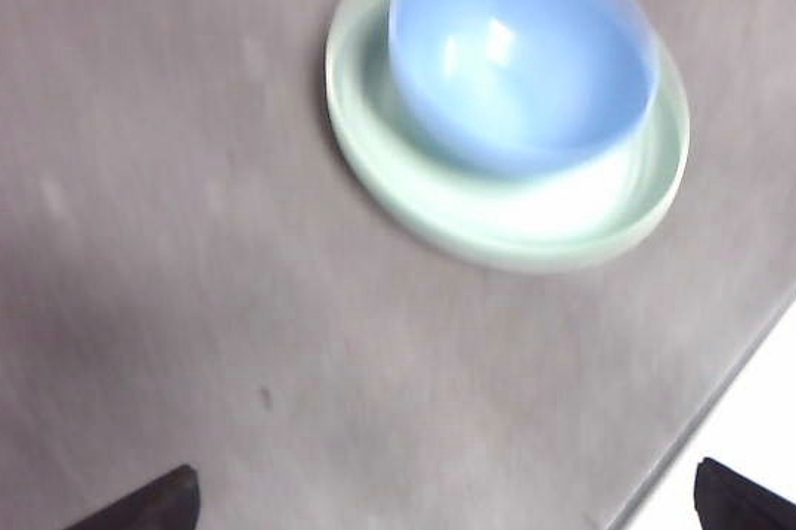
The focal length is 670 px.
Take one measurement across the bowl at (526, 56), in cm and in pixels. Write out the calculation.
Actual size ≈ 13.2 cm
Opposite edges: (392, 70), (657, 70)
Apparent size = 657 − 392 = 265 px
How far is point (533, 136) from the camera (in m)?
0.37
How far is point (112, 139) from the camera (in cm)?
31.8
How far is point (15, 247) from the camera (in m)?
0.29
